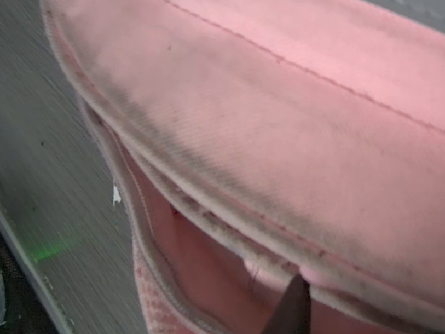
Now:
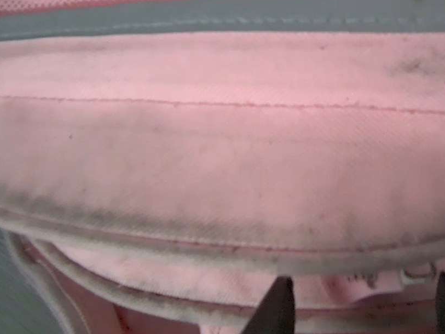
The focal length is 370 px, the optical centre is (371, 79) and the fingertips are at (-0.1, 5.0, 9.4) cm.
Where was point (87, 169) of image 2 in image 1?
[180, 94]
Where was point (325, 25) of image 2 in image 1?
out of view
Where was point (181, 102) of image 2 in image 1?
[286, 59]
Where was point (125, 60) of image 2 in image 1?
out of view
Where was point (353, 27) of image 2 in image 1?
out of view
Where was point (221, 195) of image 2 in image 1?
[317, 190]
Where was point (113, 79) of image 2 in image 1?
[223, 2]
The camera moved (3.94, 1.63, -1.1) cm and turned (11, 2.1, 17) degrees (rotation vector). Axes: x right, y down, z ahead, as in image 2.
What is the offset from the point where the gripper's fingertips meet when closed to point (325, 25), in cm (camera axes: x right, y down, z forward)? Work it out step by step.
In image 1: out of view, so can't triangulate
Depth by eye ≈ 9.3 cm
Right of the camera = (x - centre x) * depth / focal length = (325 - 371) * 9.3 / 370 = -1.2 cm
Down from the camera = (y - centre y) * depth / focal length = (25 - 79) * 9.3 / 370 = -1.4 cm
From the fingertips = (right, down, depth) - fingertips = (-1.2, -1.4, 9.3) - (-0.1, 5.0, 9.4) = (-1.1, -6.4, -0.1) cm
Between the fingers? no
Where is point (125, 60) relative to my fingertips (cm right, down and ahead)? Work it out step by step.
In image 1: out of view, so can't triangulate
Depth by eye ≈ 12.1 cm
Right of the camera = (x - centre x) * depth / focal length = (125 - 371) * 12.1 / 370 = -8.0 cm
Down from the camera = (y - centre y) * depth / focal length = (60 - 79) * 12.1 / 370 = -0.6 cm
From the fingertips = (right, down, depth) - fingertips = (-8.0, -0.6, 12.1) - (-0.1, 5.0, 9.4) = (-7.9, -5.6, 2.7) cm
Between the fingers? no
